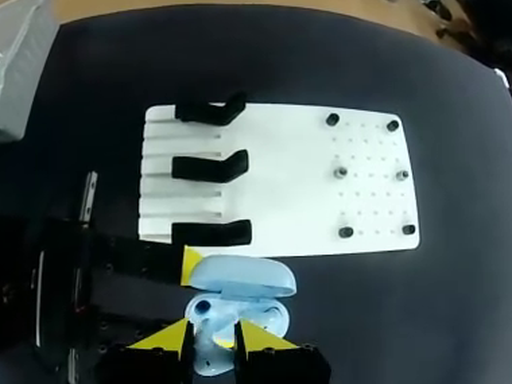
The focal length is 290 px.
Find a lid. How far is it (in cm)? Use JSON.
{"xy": [247, 276], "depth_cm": 12.3}
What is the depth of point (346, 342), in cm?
25.4
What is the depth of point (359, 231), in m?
0.267
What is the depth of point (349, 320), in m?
0.257
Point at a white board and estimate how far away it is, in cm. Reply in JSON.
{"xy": [294, 201], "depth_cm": 27.0}
